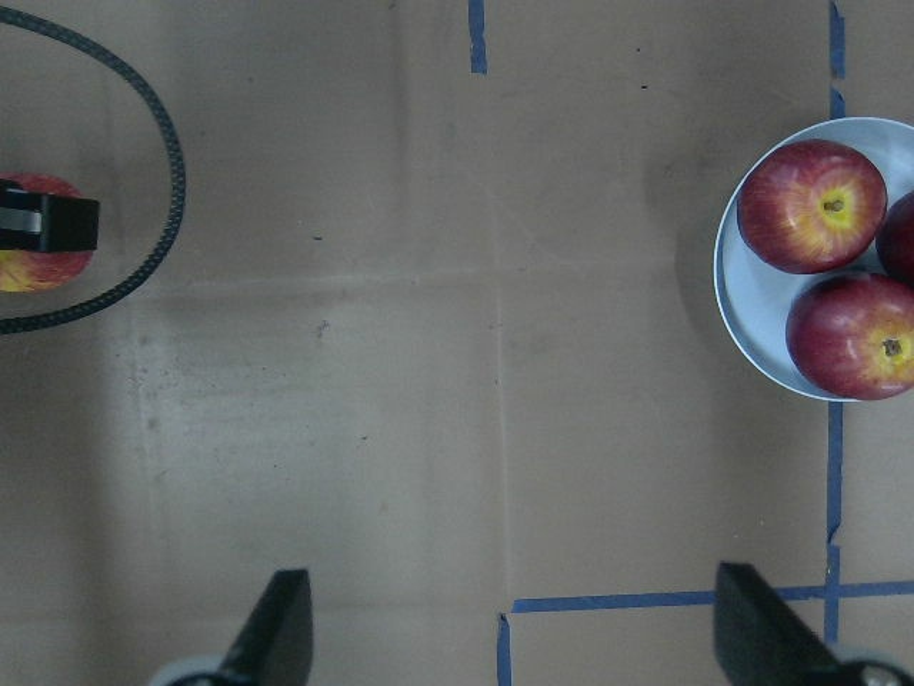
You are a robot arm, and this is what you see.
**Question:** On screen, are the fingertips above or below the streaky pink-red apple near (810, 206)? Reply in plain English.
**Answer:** In the photo, the fingertips are below the streaky pink-red apple near (810, 206).

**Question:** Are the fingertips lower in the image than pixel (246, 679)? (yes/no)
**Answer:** No.

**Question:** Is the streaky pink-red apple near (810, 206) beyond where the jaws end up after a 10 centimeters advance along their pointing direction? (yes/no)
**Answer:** Yes

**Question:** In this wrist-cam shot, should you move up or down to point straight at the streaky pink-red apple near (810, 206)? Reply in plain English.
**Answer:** Shift up, then it points at the streaky pink-red apple near (810, 206).

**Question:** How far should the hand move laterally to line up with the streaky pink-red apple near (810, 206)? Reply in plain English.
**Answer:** Looks like 18.3 centimeters right.

